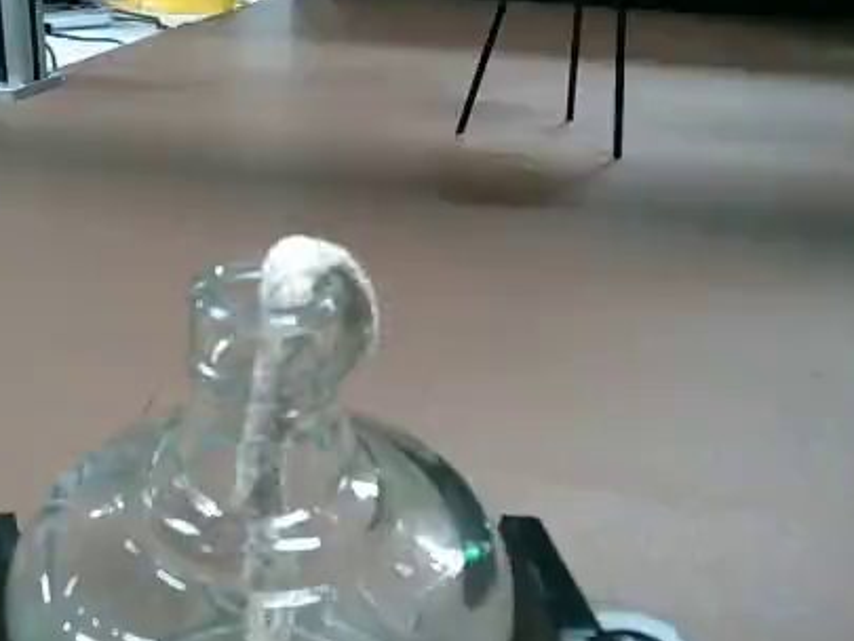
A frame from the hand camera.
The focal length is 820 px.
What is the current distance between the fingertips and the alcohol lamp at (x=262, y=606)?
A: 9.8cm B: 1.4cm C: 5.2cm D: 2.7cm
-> C
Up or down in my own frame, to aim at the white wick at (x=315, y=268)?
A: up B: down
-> A
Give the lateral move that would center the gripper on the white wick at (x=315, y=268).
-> right: 1.0cm
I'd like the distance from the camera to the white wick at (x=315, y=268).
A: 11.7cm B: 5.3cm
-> A
